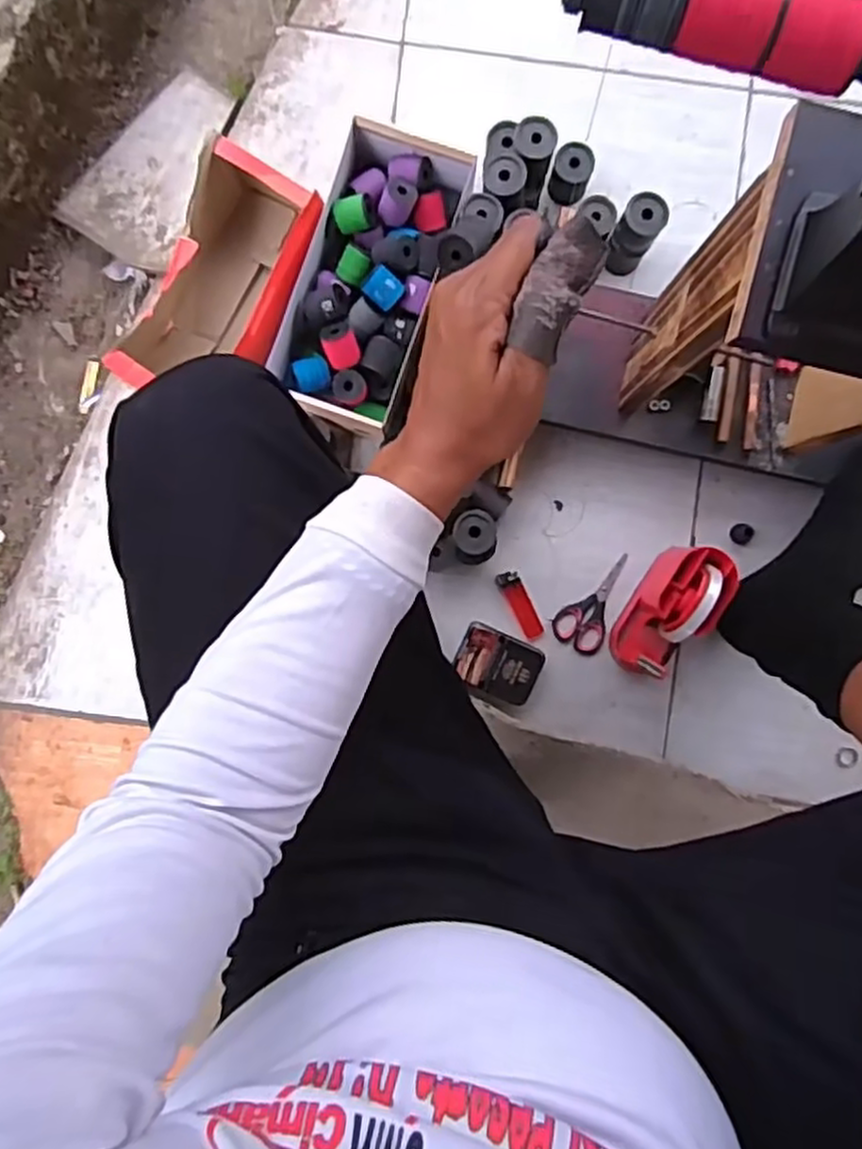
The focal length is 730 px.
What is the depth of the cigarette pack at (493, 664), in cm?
81.3
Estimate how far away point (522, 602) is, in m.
0.821
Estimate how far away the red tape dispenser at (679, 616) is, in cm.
77.9
